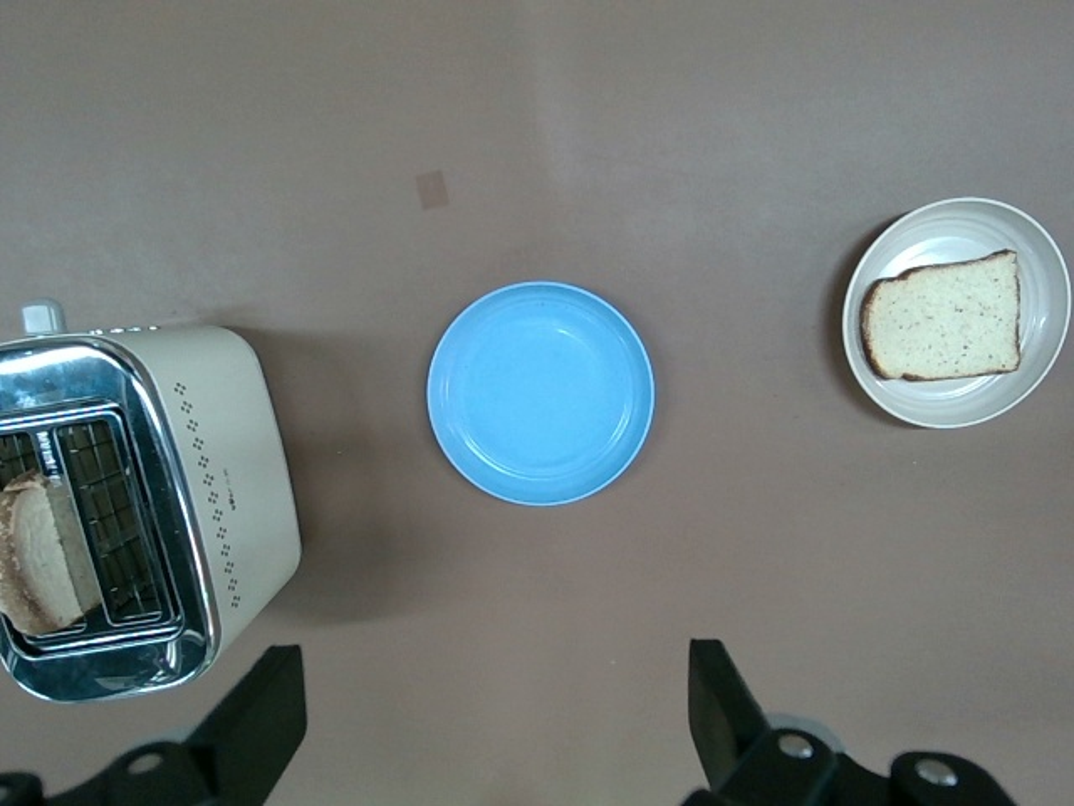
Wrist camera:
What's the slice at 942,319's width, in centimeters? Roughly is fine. Around 14 cm across.
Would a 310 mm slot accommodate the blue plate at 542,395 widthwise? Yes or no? Yes
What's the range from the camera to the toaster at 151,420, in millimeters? The depth is 415 mm.
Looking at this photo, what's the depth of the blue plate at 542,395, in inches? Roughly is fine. The blue plate at 542,395 sits about 23 in away.
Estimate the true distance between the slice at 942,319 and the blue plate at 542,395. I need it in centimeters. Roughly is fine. About 36 cm apart.
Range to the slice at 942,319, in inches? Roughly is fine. It's roughly 22 in from the lens.
